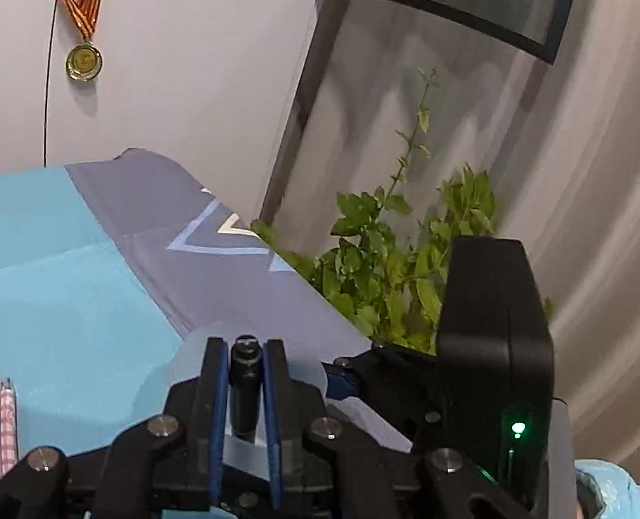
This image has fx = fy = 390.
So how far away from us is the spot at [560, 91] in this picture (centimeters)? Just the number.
52.0
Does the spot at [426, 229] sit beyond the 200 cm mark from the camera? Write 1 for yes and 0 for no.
0
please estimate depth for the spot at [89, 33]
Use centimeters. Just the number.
44.1
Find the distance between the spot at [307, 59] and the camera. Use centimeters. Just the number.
79.5
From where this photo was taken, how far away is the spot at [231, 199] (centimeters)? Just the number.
90.5
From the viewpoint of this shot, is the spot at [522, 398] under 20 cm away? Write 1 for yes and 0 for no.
1
